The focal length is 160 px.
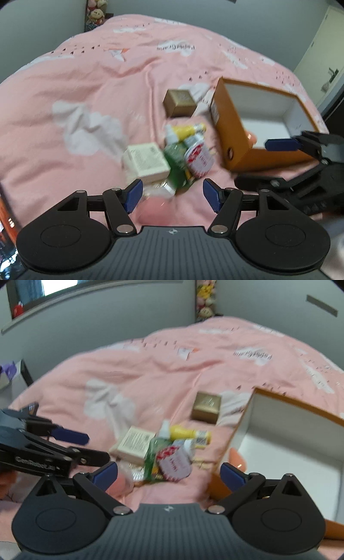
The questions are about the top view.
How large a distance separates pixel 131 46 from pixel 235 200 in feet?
2.231

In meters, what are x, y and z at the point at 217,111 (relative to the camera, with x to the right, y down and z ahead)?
(0.114, -0.084, 0.393)

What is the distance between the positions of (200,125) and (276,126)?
0.311 metres

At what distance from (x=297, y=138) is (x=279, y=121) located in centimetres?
38.1

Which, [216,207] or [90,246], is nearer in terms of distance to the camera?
[90,246]

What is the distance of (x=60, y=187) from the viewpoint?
5.57 inches

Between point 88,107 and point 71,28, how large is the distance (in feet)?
6.189

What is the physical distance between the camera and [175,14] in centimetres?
157.9

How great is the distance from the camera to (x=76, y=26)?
128.4cm

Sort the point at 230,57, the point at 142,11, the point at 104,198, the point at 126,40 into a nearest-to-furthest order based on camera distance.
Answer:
1. the point at 104,198
2. the point at 126,40
3. the point at 230,57
4. the point at 142,11

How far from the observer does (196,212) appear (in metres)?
0.252

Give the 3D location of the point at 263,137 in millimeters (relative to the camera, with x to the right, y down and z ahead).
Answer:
(267, -18, 420)

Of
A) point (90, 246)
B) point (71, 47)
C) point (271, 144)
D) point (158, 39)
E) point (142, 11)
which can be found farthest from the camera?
point (142, 11)

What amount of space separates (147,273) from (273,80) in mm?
1148

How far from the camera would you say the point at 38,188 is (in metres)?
0.117

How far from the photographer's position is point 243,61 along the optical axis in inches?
33.47

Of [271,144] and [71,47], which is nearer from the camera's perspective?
[271,144]

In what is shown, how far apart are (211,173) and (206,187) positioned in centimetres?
17.1

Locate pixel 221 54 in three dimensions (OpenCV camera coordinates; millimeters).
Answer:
(232, -431, 666)

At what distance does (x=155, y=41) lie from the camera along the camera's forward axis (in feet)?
2.048

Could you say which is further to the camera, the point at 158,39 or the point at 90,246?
the point at 158,39

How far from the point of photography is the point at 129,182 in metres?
0.240

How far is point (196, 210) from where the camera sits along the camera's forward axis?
25.3 cm
